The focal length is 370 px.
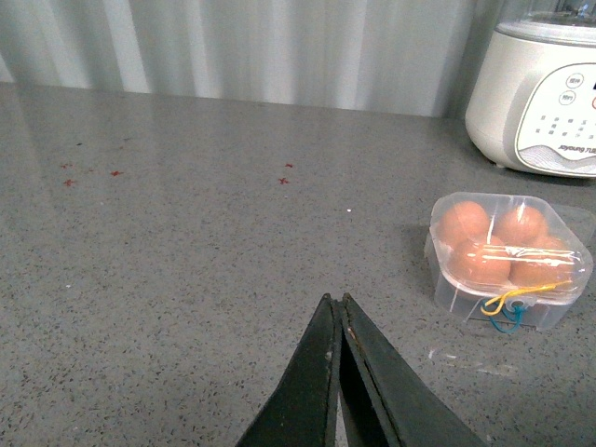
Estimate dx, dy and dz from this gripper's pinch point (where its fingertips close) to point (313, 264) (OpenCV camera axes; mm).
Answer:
(5, 11, 236)

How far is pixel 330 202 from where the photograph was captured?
434 mm

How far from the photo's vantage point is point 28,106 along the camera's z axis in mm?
675

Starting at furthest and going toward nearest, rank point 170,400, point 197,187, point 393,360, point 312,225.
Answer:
point 197,187 > point 312,225 > point 170,400 > point 393,360

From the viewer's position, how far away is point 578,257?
26.1cm

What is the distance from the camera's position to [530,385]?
248 millimetres

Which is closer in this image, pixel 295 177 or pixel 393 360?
pixel 393 360

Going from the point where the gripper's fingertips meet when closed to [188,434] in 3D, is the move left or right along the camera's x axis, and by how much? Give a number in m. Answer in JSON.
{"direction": "left", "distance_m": 0.071}

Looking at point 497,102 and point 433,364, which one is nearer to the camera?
point 433,364

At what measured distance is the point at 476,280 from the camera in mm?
274

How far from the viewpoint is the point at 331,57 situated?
710mm

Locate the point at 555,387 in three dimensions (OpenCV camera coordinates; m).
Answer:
(0.173, 0.106, 0.246)

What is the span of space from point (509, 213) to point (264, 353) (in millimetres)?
235

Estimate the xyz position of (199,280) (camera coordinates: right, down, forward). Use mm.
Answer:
(-83, 43, 314)

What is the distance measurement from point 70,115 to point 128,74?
17.5 centimetres

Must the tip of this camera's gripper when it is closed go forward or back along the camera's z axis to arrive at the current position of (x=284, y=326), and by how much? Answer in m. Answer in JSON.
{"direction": "forward", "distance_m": 0.176}

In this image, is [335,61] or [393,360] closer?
[393,360]

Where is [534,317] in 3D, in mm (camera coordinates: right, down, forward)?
(179, 67, 280)

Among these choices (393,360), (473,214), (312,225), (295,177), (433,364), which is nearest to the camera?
(393,360)

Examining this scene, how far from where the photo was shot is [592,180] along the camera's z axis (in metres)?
0.53

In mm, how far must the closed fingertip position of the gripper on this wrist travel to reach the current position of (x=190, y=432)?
162

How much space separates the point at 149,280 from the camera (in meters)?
0.31

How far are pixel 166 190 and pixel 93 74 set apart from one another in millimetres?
512

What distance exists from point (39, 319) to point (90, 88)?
0.68 m

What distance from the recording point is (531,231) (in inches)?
11.92

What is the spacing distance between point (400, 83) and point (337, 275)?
0.54 meters

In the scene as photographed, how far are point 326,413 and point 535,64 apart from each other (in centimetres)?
53.0
